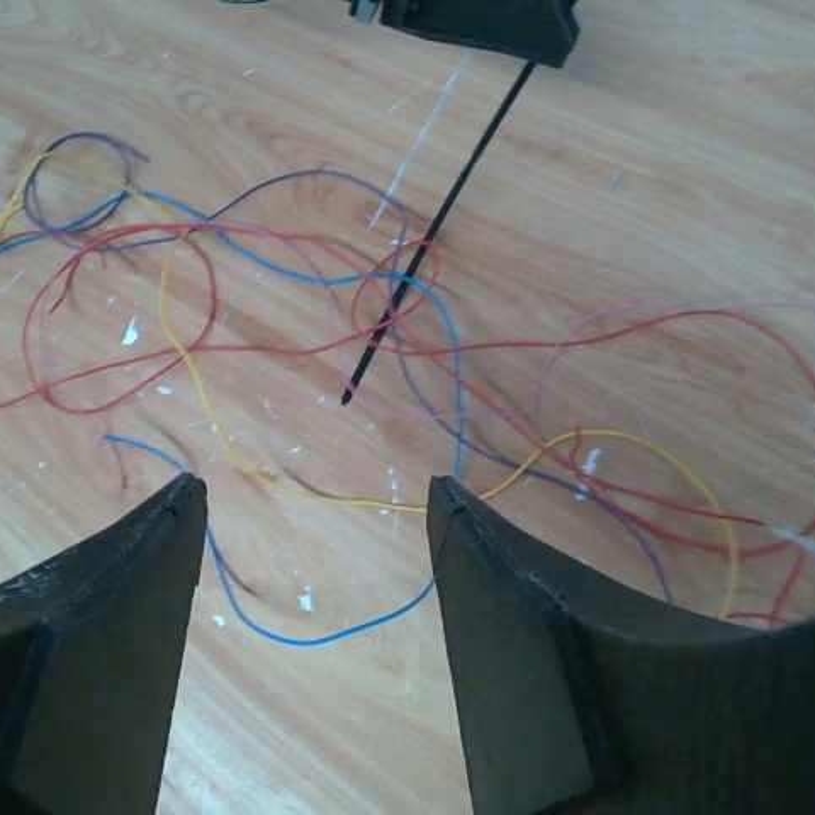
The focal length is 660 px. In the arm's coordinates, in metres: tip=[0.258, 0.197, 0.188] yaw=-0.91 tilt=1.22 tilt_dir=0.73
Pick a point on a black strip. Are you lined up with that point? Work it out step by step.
Black strip: at (481, 145)
Spot straight below the gripper: (377, 570)
Error right in the picture ~ 0.066 m
Error up in the picture ~ 0.233 m
Picture right, in the arm's axes = (cos(yaw), sin(yaw)) = (cos(-0.91), sin(-0.91)) = (0.614, -0.790)
Picture up, in the arm's axes = (-sin(yaw), cos(yaw)) = (0.790, 0.614)
Move = error right * picture right + error up * picture up = 0.066 * (0.614, -0.790) + 0.233 * (0.790, 0.614) = (0.225, 0.091) m
Goal = tip + move = (0.258, 0.197) + (0.225, 0.091) = (0.483, 0.288) m
Length of the move = sqrt(0.225**2 + 0.091**2) = 0.243 m
Lined up (within 0.02 m)? 0.243 >= 0.02, so no
